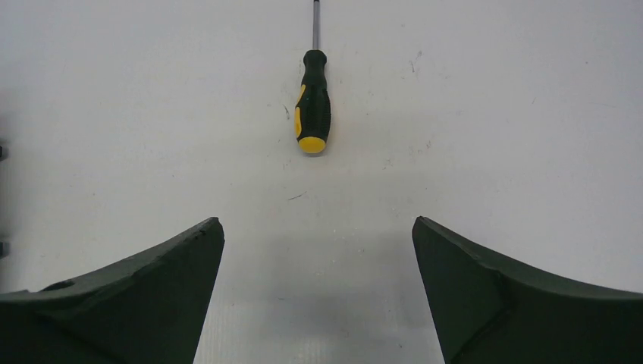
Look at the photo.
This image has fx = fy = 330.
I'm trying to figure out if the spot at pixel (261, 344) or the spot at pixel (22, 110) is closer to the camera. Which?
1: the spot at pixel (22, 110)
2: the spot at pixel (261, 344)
2: the spot at pixel (261, 344)
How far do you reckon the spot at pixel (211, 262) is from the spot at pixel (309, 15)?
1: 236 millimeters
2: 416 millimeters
1: 236 millimeters
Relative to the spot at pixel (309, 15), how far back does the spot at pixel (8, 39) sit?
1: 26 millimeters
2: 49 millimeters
2: 49 millimeters
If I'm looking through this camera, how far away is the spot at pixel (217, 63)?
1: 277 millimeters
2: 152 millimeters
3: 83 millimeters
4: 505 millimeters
1: 277 millimeters
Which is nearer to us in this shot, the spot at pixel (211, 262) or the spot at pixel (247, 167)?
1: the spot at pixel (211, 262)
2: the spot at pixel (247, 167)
1: the spot at pixel (211, 262)
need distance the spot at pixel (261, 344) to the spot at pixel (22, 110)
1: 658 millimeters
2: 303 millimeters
2: 303 millimeters
